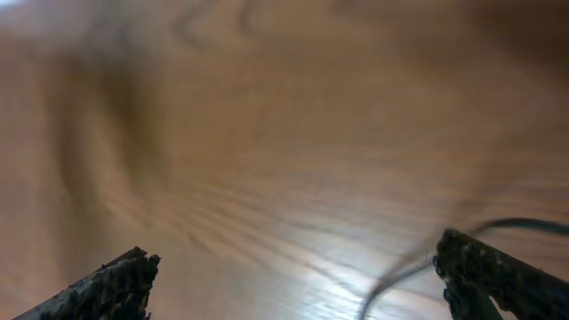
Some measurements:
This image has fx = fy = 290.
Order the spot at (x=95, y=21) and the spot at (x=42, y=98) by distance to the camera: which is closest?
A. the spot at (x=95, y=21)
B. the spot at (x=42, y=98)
A
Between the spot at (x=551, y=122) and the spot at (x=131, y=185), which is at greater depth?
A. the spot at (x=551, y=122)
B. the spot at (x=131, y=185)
B
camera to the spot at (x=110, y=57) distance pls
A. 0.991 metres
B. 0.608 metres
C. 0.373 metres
C
